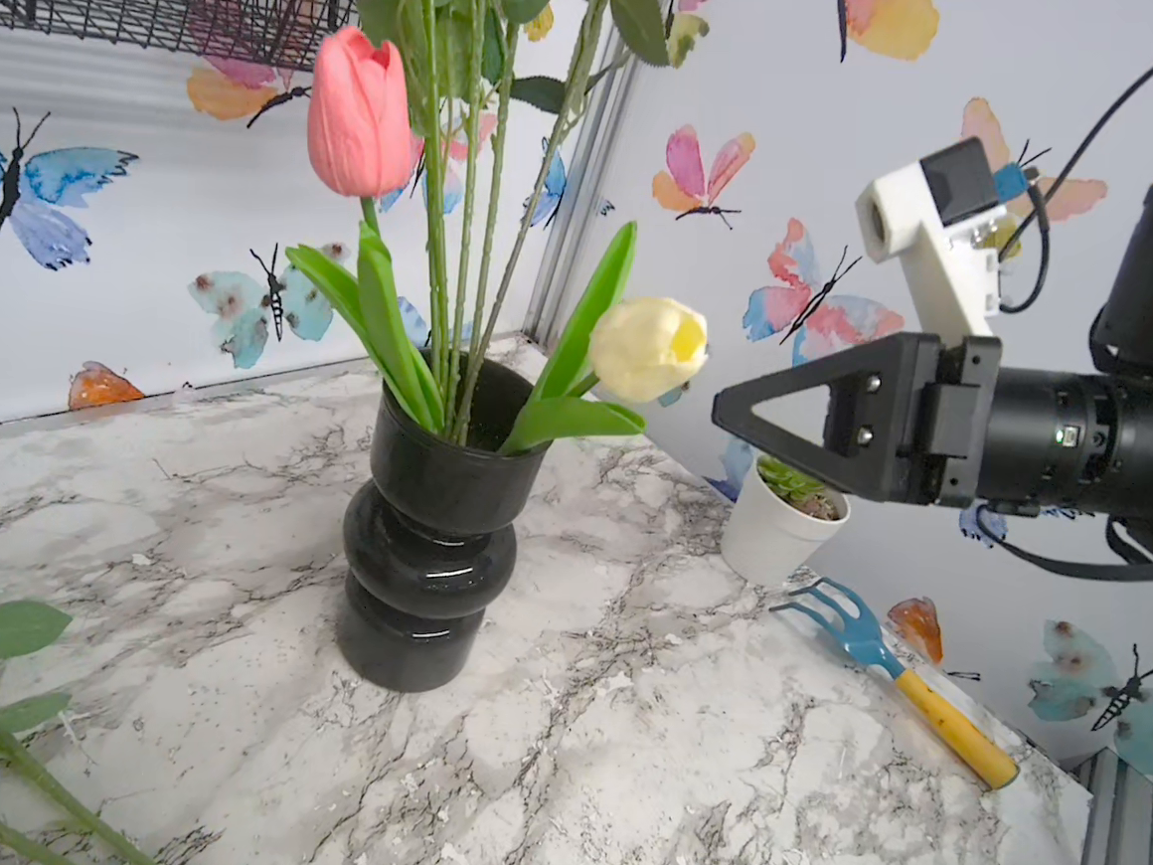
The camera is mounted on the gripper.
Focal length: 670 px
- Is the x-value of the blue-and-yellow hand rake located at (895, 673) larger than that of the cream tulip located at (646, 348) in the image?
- yes
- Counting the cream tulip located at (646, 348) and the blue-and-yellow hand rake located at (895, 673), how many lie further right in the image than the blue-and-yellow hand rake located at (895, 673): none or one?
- none
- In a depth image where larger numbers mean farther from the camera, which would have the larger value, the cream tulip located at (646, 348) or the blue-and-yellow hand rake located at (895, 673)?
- the blue-and-yellow hand rake
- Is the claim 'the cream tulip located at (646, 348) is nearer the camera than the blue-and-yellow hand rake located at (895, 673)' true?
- yes
